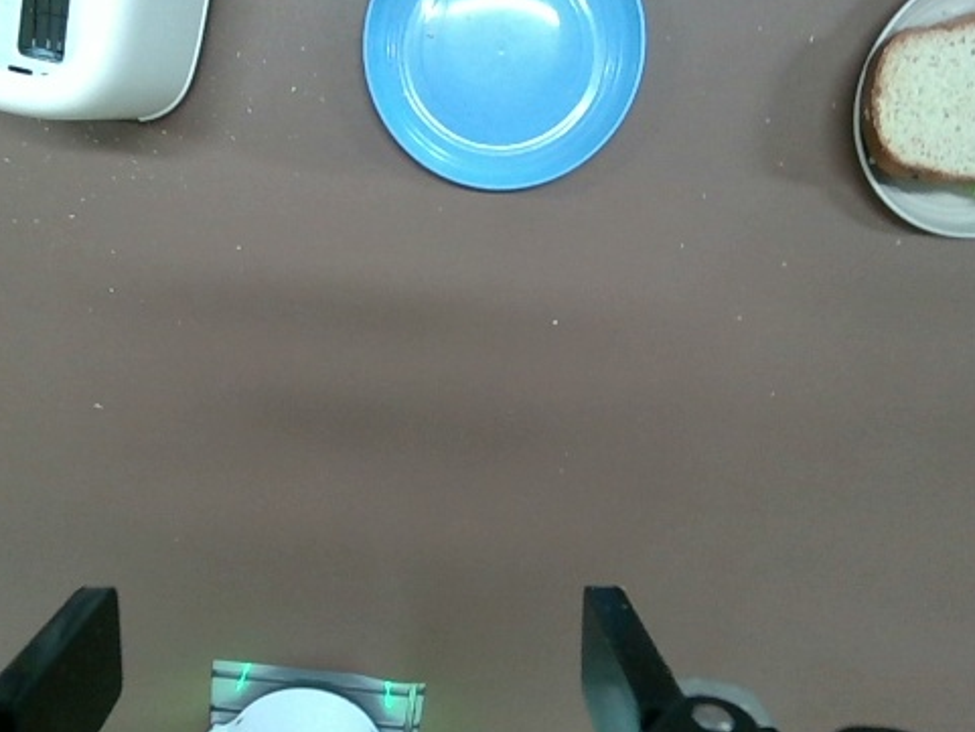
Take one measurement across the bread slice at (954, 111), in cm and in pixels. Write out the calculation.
True span ≈ 10.8 cm
Edges: (954, 25), (954, 181)
Span in pixels = 181 - 25 = 156 px
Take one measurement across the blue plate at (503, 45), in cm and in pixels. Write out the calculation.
True span ≈ 19.7 cm
Edges: (363, 43), (645, 43)
Span in pixels = 645 - 363 = 282 px
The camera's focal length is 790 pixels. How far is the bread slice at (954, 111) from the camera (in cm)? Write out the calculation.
Depth = focal length × true span / span in pixels = 790 × 10.8 / 156 = 54.7 cm
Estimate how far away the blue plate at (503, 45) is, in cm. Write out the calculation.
Depth = focal length × true span / span in pixels = 790 × 19.7 / 282 = 55.2 cm
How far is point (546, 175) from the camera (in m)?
0.570
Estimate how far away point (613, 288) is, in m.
0.618
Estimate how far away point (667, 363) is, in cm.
63.4
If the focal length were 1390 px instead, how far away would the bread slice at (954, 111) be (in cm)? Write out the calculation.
Depth = focal length × true span / span in pixels = 1390 × 10.8 / 156 = 96.2 cm
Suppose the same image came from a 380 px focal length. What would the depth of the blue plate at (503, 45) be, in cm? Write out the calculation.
Depth = focal length × true span / span in pixels = 380 × 19.7 / 282 = 26.5 cm
